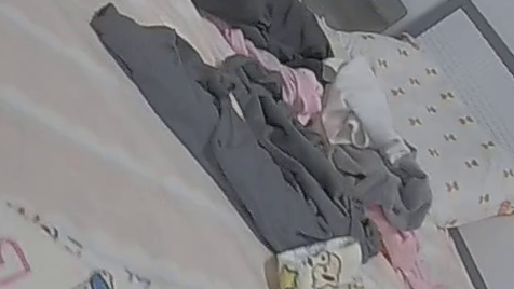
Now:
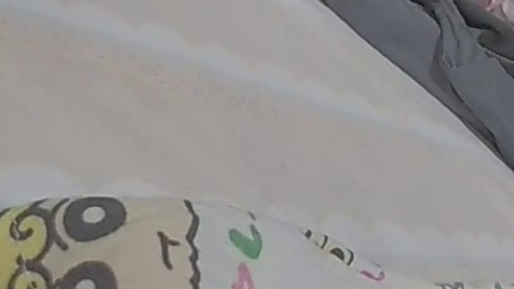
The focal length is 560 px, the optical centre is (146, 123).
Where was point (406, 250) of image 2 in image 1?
[109, 251]
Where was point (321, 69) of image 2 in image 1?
[96, 122]
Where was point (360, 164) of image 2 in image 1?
[96, 190]
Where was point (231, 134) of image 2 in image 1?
out of view
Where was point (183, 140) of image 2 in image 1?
out of view
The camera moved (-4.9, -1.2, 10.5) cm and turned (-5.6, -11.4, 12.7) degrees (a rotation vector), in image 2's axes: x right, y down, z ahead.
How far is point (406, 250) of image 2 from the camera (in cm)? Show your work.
Match in image 1: (109, 251)
Lens distortion: too large to triangulate
Depth by eye ≈ 20.4 cm
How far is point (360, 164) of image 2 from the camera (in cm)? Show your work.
Match in image 1: (96, 190)
Lens distortion: too large to triangulate
Depth by eye ≈ 22.9 cm
